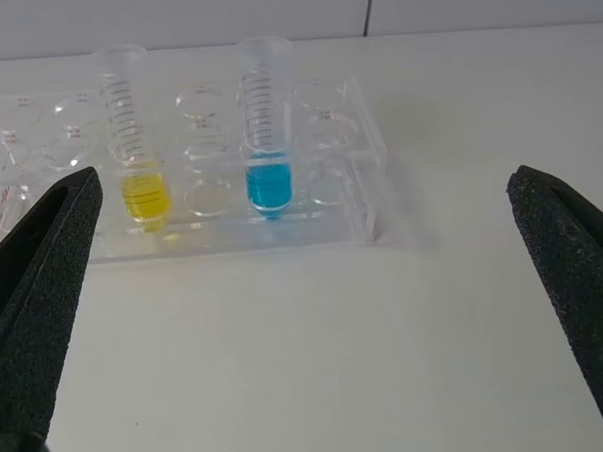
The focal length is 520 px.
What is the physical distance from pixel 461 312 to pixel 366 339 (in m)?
0.062

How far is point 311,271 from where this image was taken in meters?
0.330

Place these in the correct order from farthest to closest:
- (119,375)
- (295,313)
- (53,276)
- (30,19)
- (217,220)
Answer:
(30,19) > (217,220) > (295,313) > (119,375) > (53,276)

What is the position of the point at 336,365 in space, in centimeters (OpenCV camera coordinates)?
(1.9, 7.7, 29.0)

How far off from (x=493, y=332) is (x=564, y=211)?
0.227m

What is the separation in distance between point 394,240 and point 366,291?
0.046 meters

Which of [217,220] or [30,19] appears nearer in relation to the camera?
[217,220]

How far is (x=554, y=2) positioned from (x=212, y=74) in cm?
35.6

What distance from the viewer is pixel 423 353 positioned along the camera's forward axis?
0.981 feet

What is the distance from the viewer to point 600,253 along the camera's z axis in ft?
0.302

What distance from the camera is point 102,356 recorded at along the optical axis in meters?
0.283

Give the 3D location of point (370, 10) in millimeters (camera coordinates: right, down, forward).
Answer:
(66, -210, 496)

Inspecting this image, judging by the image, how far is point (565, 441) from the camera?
0.895 ft

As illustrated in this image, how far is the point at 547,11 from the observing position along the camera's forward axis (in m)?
0.534

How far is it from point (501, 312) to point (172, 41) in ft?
1.219

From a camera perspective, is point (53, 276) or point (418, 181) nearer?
point (53, 276)

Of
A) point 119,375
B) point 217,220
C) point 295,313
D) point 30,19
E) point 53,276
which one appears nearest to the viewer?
point 53,276

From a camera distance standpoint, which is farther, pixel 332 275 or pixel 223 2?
pixel 223 2

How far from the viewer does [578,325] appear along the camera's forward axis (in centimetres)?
9.7

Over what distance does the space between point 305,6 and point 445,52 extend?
0.473 ft

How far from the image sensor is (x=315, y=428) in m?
0.267

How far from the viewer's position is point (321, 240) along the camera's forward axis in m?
0.346

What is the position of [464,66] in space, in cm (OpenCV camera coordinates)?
(15.4, -15.1, 49.4)
